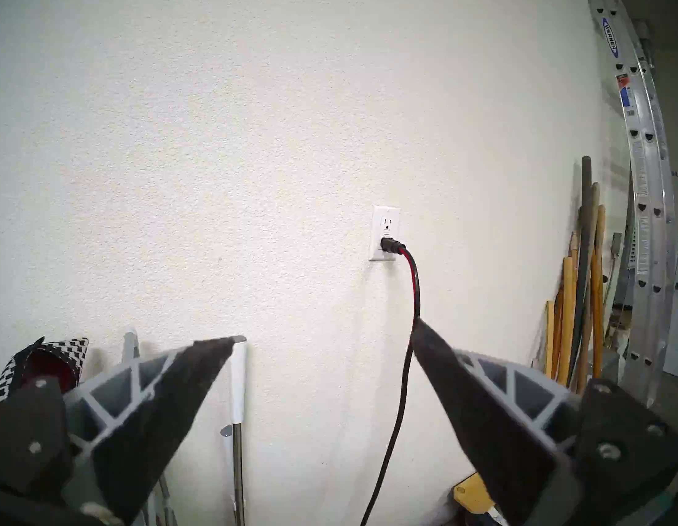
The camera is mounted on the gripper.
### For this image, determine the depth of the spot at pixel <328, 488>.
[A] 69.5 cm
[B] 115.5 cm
A

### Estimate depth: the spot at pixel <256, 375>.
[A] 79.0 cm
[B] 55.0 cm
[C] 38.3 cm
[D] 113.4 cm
B

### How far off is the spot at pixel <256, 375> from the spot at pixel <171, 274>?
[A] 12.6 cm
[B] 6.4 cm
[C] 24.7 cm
C

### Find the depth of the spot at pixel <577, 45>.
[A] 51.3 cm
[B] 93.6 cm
B

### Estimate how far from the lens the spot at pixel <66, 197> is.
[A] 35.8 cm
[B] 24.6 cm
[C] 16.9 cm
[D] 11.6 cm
A

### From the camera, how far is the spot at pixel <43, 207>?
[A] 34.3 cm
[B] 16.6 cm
A

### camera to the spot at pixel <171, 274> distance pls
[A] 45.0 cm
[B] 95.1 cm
A

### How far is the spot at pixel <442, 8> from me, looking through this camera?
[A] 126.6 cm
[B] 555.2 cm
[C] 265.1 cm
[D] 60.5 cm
D

